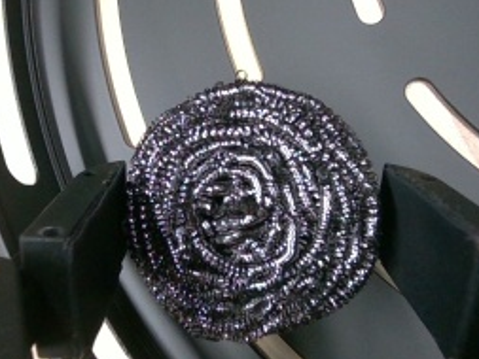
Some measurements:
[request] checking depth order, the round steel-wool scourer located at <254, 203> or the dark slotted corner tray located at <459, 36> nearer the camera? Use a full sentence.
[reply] Of the two, the round steel-wool scourer located at <254, 203> and the dark slotted corner tray located at <459, 36>, the one nearest the camera is the round steel-wool scourer.
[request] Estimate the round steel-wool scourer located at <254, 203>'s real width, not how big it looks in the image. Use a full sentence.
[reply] The estimated width of the round steel-wool scourer located at <254, 203> is 4.7 cm.
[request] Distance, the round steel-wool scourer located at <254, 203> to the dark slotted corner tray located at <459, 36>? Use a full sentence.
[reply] The dark slotted corner tray located at <459, 36> lies at a distance from the round steel-wool scourer located at <254, 203> of about 8.7 cm.
